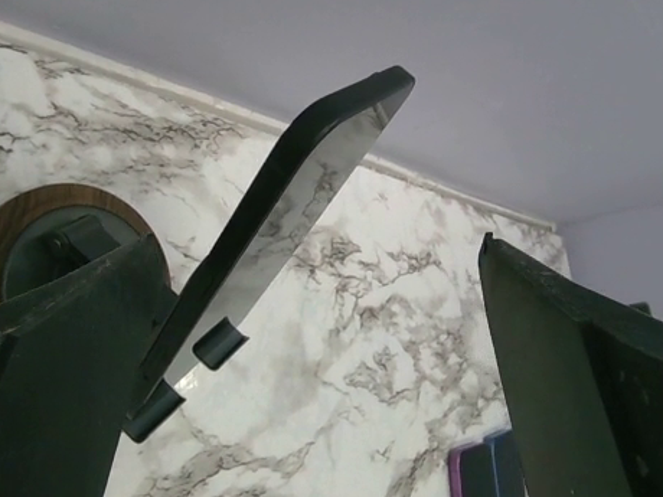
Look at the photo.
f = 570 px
[INFO] the phone approach depth from fingertips (cm): 2.5
[INFO] the phone left or right of hand: right
